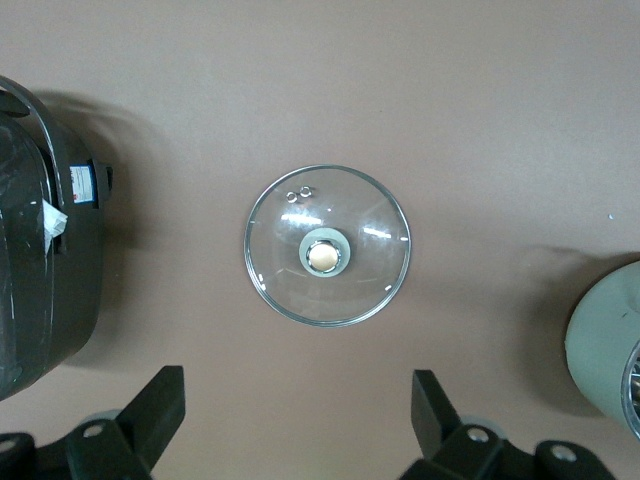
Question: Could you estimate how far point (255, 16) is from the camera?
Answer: 513 millimeters.

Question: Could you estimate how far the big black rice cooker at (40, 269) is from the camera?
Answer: 419 millimeters.

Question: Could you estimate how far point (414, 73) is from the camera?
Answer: 518 millimeters.

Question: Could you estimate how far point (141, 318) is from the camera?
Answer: 605 millimeters.

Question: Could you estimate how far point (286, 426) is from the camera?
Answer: 630 millimeters.

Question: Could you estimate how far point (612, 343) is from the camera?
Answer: 468 millimeters.

